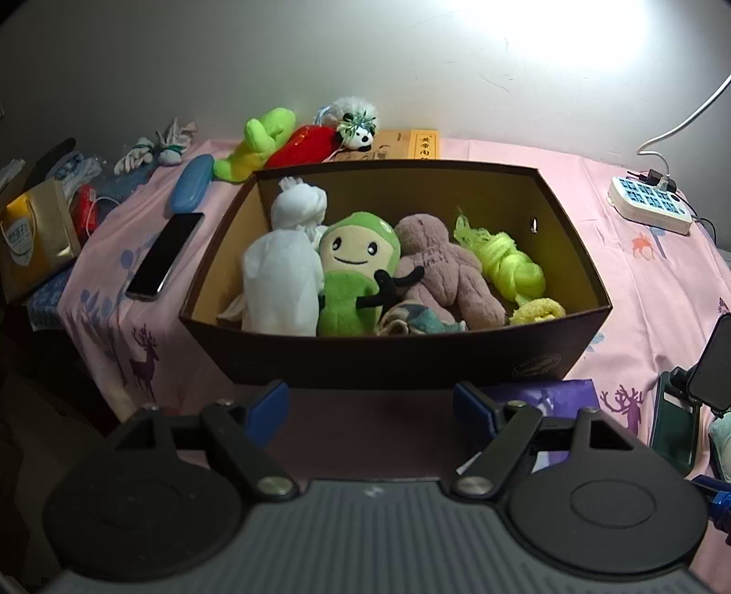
Q: Quick sanity check: the small panda located at 359,130 more than 90 centimetres out from the camera?
(A) No
(B) Yes
A: A
Q: Along the viewing direction, how far away is the blue case located at 192,187?
(A) 80.9 centimetres
(B) 32.0 centimetres
(C) 50.9 centimetres
(D) 20.1 centimetres
A: C
Q: Tell me how far it is between the blue case located at 192,187 and the yellow scrunchie located at 539,311.
(A) 99.0 centimetres
(B) 56.3 centimetres
A: B
Q: How long would a straight line from the red plush located at 301,144 to the phone located at 162,255 be?
(A) 9.1 centimetres
(B) 29.3 centimetres
(C) 5.0 centimetres
(D) 16.3 centimetres
A: B
Q: i need the depth for the open brown box located at 397,357
(A) 45.2 centimetres
(B) 22.8 centimetres
A: B
